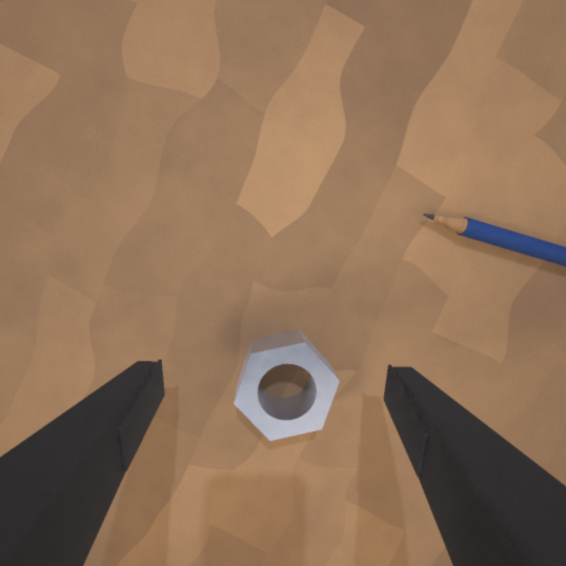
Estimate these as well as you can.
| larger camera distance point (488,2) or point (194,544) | point (194,544) |
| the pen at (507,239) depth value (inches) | 6.1 |
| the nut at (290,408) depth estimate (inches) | 6.1 |
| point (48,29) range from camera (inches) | 5.5 |
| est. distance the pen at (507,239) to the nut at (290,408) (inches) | 4.8 |
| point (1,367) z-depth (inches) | 6.1 |
